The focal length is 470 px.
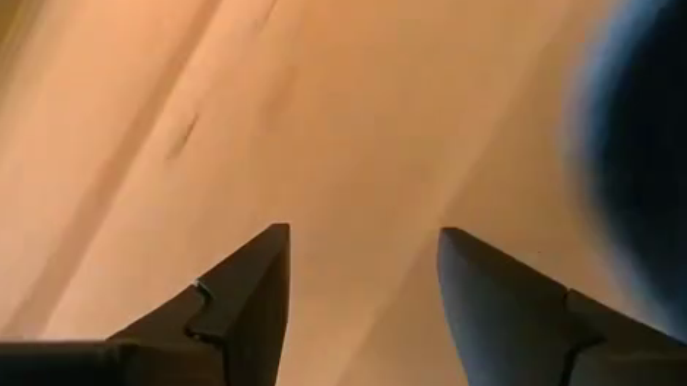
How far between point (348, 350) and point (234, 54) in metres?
0.093

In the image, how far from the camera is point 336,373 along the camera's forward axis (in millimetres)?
134

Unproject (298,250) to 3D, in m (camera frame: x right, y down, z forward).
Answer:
(-0.013, 0.016, 0.136)

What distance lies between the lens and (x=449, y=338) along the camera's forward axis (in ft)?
0.417

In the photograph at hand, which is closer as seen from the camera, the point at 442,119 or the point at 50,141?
the point at 442,119

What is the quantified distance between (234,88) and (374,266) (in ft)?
0.221

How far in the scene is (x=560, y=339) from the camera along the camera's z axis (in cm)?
6.4

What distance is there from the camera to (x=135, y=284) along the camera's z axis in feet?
0.501

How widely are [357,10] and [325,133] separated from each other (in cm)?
3.6

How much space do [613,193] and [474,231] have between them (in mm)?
34

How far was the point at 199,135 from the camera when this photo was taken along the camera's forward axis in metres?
0.146

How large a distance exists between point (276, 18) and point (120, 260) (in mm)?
93

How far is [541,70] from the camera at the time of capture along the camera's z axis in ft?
0.386

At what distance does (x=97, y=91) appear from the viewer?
0.157m

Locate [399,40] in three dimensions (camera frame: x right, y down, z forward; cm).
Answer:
(1.5, -4.2, 12.8)

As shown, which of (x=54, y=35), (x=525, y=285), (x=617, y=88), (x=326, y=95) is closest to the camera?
(x=525, y=285)

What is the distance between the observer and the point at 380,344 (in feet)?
0.426

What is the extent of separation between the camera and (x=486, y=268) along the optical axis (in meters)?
0.085

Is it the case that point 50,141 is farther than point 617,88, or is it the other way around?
point 50,141

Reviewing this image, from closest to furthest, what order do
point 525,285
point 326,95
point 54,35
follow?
point 525,285 < point 326,95 < point 54,35

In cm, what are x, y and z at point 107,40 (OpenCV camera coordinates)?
(-8.0, -5.2, 15.6)

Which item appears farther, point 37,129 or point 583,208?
point 37,129
